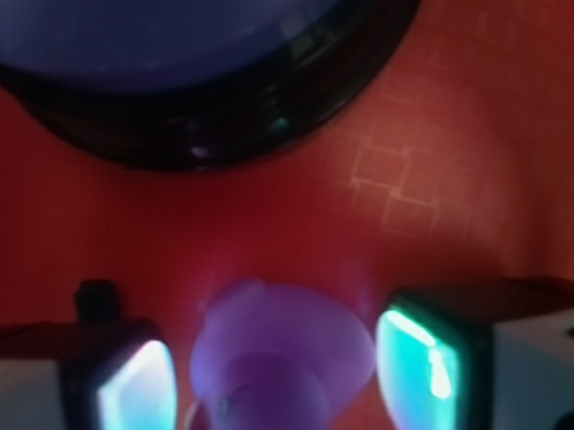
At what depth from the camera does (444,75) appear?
0.063 m

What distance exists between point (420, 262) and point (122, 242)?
63mm

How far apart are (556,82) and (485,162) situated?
0.025 meters

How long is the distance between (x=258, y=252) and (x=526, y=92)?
0.215 feet

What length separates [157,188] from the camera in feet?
0.210

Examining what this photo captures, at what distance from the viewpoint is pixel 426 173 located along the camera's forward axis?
6.4cm

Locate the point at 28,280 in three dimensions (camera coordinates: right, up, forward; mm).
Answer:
(-59, -15, 65)

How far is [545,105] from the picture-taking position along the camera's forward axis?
2.50 inches

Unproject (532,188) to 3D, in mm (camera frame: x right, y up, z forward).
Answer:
(52, 6, 64)

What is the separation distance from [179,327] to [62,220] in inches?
1.36

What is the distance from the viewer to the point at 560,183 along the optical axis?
0.211 ft

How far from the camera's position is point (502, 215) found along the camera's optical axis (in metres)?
0.065

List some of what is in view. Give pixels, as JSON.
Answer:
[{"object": "large lavender-blue dome button", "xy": [168, 41]}]

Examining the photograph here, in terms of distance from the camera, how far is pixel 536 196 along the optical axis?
0.211 ft

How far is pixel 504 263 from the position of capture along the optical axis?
0.213 ft
